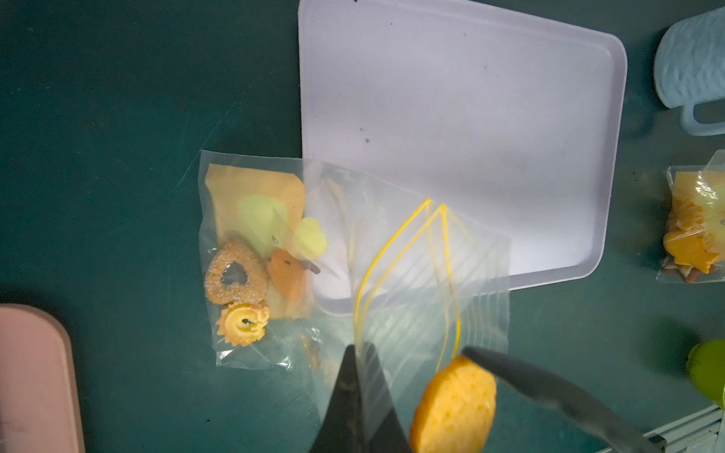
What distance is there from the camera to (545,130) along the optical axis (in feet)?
0.952

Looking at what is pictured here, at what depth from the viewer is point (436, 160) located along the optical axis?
25.5 centimetres

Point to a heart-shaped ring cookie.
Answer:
(236, 276)

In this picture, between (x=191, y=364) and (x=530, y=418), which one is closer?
(x=191, y=364)

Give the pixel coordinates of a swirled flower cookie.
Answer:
(242, 325)

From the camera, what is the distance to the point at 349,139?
227 mm

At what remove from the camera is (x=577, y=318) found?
13.76 inches

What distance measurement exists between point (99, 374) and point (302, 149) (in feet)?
0.752

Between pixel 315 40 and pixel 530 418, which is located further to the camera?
pixel 530 418

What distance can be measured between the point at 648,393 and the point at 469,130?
542 millimetres

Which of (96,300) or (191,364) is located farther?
(191,364)

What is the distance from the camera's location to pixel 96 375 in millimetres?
197

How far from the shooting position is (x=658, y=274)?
39.0 centimetres

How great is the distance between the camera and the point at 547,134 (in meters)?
0.291

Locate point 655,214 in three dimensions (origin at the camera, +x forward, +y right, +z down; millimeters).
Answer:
(369, 432, -5)

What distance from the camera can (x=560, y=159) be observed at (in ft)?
0.992

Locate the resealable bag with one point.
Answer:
[412,274]

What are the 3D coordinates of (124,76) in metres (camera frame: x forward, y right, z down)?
(0.178, -0.165, -0.093)

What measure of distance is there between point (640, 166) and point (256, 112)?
1.610 feet

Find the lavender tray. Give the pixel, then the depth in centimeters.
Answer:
[471, 99], 25.7 centimeters

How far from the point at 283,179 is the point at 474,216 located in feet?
0.661
